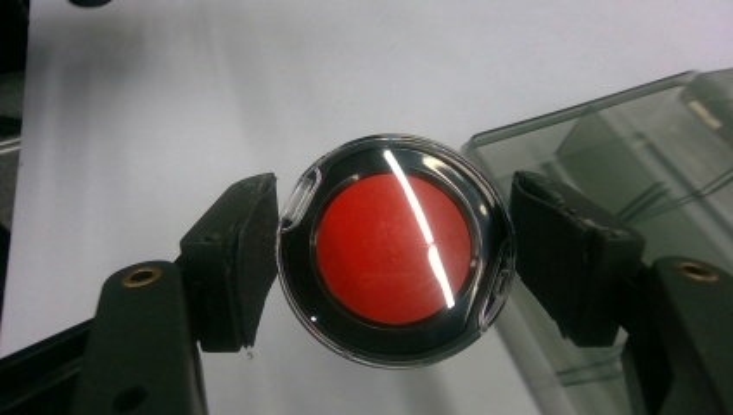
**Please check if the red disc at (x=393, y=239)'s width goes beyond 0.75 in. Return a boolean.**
True

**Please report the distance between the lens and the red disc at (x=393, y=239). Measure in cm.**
9 cm.

